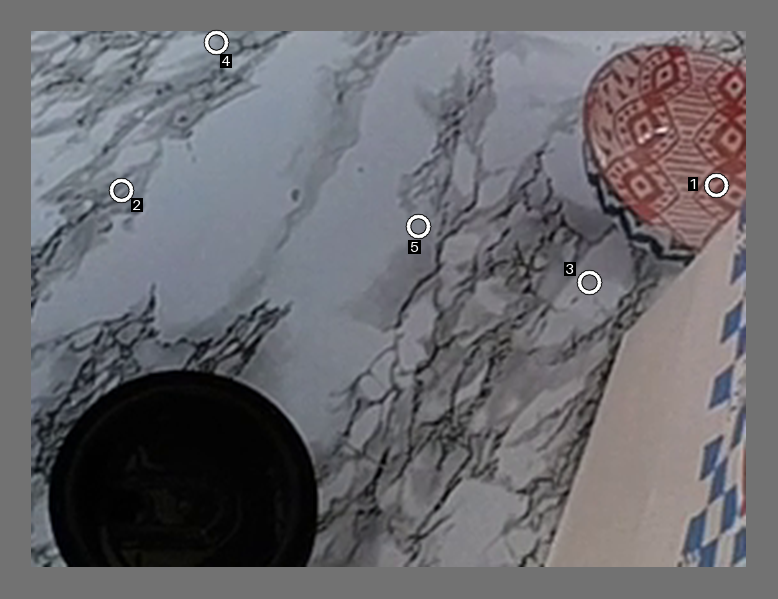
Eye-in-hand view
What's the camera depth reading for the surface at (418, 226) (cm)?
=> approximately 38.6 cm
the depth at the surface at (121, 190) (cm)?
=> approximately 37.4 cm
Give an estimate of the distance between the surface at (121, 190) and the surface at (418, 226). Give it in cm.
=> approximately 13.5 cm
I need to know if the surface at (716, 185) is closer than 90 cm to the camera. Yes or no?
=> yes
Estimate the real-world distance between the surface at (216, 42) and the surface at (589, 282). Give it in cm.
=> approximately 22.0 cm
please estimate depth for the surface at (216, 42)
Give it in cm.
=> approximately 42.0 cm
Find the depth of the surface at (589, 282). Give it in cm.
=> approximately 38.6 cm
